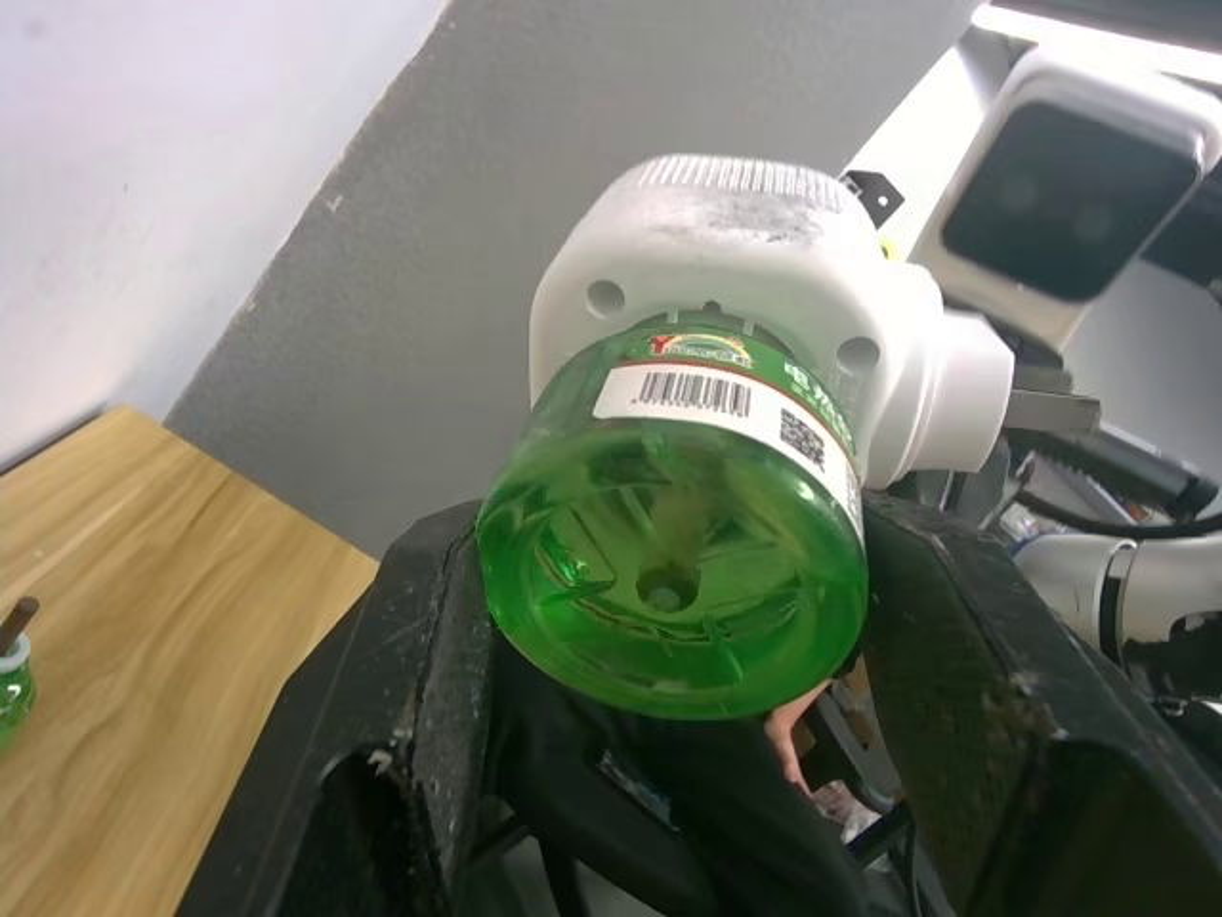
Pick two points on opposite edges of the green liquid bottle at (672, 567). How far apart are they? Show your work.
Actual size ≈ 5.0 cm
Endpoints: (652, 322), (685, 716)
Size in the image = √((685 − 652)² + (716 − 322)²) = 395 px
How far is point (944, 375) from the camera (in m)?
0.15
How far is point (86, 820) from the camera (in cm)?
30.1
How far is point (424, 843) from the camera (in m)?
0.06
